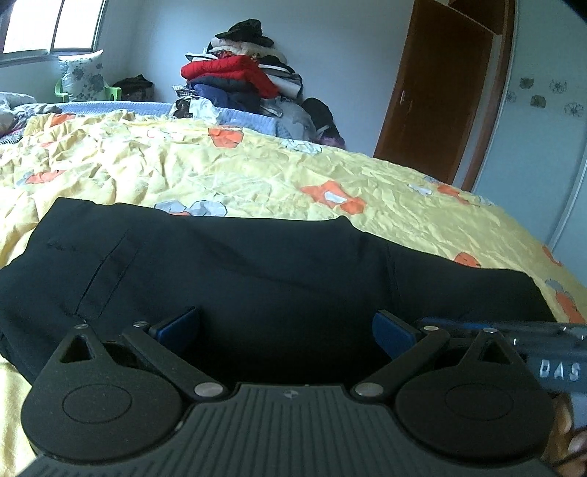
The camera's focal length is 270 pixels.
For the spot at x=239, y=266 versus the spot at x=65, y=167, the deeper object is the spot at x=65, y=167.
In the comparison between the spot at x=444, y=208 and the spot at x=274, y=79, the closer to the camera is the spot at x=444, y=208.
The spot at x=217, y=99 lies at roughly 57.3 inches from the camera.
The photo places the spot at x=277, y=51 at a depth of 71.8 inches.
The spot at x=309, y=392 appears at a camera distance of 2.3 inches.
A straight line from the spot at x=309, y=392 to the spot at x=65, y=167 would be 16.5 inches long.
